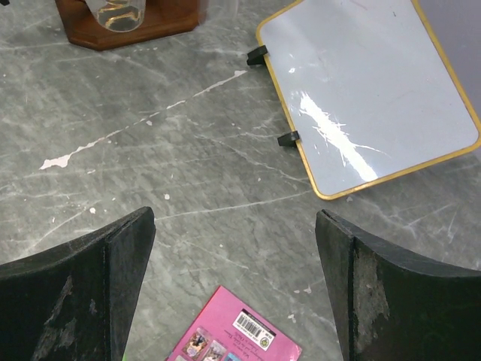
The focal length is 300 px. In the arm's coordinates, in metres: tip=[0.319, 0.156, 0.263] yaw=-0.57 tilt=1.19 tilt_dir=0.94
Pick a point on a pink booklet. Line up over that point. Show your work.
Pink booklet: pixel (228, 331)
Going straight down, the gripper lands at: (211, 246)
Gap right in the picture ≈ 0.023 m
Gap up in the picture ≈ -0.101 m
Picture right, in the arm's axes = (cos(yaw), sin(yaw)) = (cos(-0.57), sin(-0.57)) = (0.842, -0.540)
Picture up, in the arm's axes = (-sin(yaw), cos(yaw)) = (0.540, 0.842)
Move = gap right × picture right + gap up × picture up = 0.023 × (0.842, -0.540) + (-0.101) × (0.540, 0.842) = (-0.035, -0.097) m
New position = tip + move = (0.319, 0.156) + (-0.035, -0.097) = (0.284, 0.059) m
Length of the move = √((-0.035)² + (-0.097)²) = 0.103 m
Lined up to begin with (within 0.02 m)? 0.103 ≥ 0.02, so no
